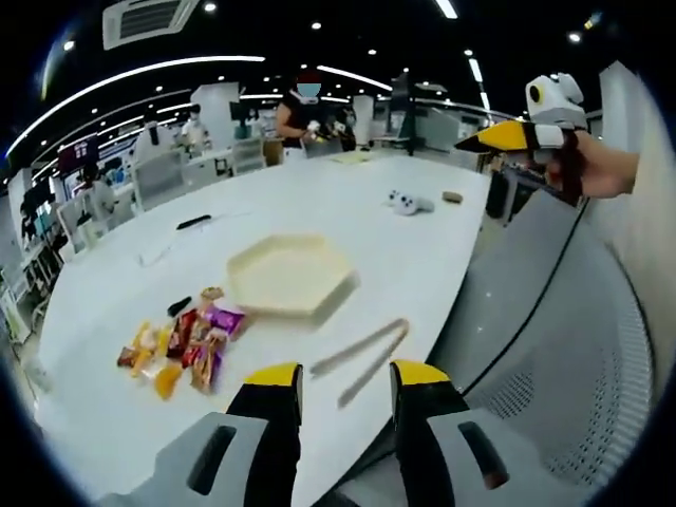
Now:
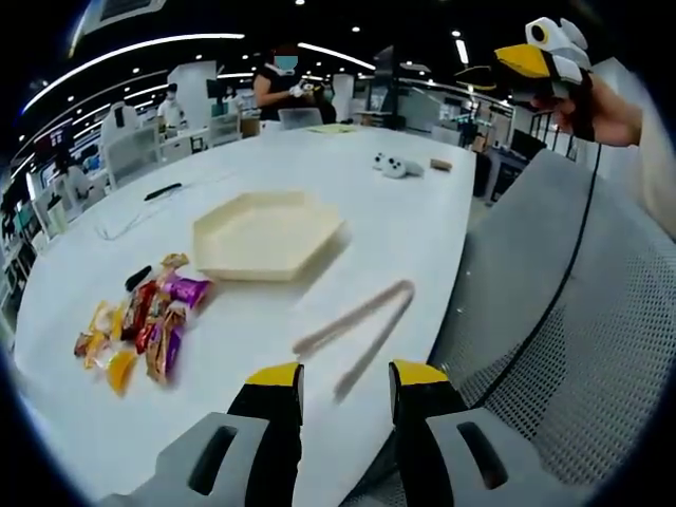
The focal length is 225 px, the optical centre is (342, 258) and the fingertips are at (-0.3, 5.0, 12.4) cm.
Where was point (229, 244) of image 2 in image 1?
[258, 282]
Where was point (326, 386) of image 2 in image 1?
[332, 399]
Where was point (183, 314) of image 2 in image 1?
[224, 340]
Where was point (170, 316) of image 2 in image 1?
[213, 341]
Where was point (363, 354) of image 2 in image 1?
[363, 373]
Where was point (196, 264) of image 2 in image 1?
[232, 299]
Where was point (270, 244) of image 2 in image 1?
[293, 284]
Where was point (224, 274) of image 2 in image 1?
[255, 309]
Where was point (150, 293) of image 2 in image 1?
[192, 320]
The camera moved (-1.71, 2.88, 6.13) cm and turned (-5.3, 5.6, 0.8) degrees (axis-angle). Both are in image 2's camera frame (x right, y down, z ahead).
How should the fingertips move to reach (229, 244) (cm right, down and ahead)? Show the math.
Same point in image 1: (258, 282)
Lens distortion: too large to triangulate
Depth by eye: about 28.0 cm
Right of the camera: about -15.4 cm
Down from the camera: about -2.0 cm
Offset = (right, down, depth) - fingertips = (-15.4, -2.0, 28.0) - (-0.3, 5.0, 12.4) = (-15.1, -7.0, 15.6) cm
Would the fingertips close on that exact spot? no
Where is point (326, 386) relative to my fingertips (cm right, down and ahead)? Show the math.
Same point in image 1: (332, 399)
Lens distortion: too large to triangulate
Depth by eye: about 15.6 cm
Right of the camera: about -1.2 cm
Down from the camera: about 10.0 cm
Offset = (right, down, depth) - fingertips = (-1.2, 10.0, 15.6) - (-0.3, 5.0, 12.4) = (-0.9, 5.0, 3.2) cm
Would the fingertips close on that exact spot? no
